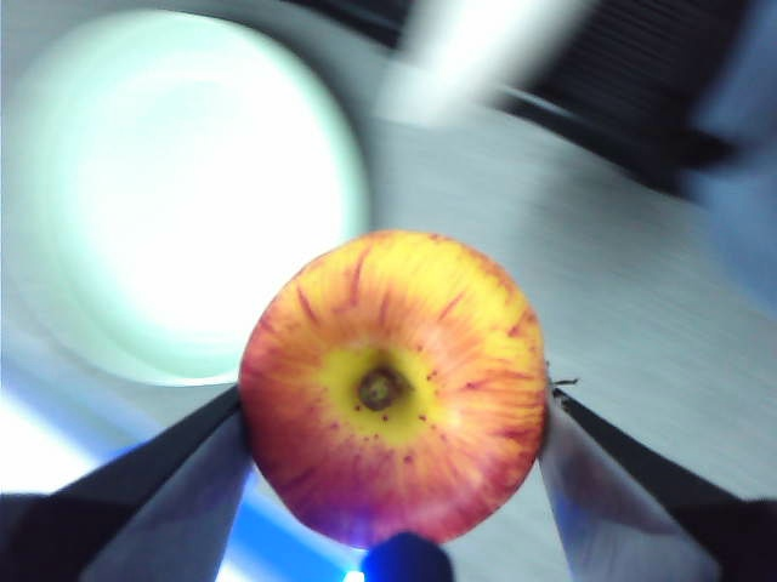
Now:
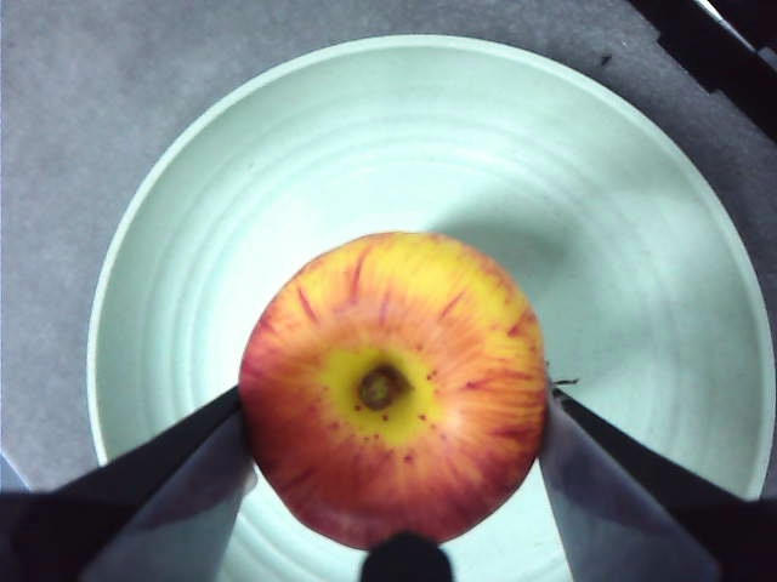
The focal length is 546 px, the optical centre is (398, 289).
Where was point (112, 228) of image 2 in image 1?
[25, 192]
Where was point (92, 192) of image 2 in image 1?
[9, 175]
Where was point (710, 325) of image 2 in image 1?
[322, 123]
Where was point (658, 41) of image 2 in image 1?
out of view
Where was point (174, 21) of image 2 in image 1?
[24, 65]
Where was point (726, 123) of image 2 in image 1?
[309, 17]
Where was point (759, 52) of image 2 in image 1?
out of view
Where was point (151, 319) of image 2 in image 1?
[56, 230]
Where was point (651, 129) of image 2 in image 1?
[249, 32]
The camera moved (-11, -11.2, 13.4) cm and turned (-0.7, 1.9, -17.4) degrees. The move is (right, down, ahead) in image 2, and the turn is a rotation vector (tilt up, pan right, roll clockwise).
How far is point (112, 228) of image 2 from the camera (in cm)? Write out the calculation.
Match in image 1: (25, 192)
Lens distortion: small
With the camera's turn undone = (25, 192) rotated by (0.7, -1.9, 17.4) degrees = (46, 70)
Shift in y = 70 − 228 = -158 px
Pixels from centre = 70 − 289 = -219 px
Depth = (focal length × move down − pixels from centre × move ahead) / shift = (546 × (-11.2) − (-219) × 13.4) / (-158) = (-6115.2 − (-2934.6)) / (-158) = -3180.6 / (-158) = 20.1 cm
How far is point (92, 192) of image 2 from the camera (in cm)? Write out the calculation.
Match in image 1: (9, 175)
Lens distortion: small
With the camera's turn undone = (9, 175) rotated by (0.7, -1.9, 17.4) degrees = (35, 48)
Shift in y = 48 − 192 = -144 px
Pixels from centre = 48 − 289 = -241 px
Depth = (focal length × move down − pixels from centre × move ahead) / shift = (546 × (-11.2) − (-241) × 13.4) / (-144) = (-6115.2 − (-3229.4)) / (-144) = -2885.8 / (-144) = 20.0 cm
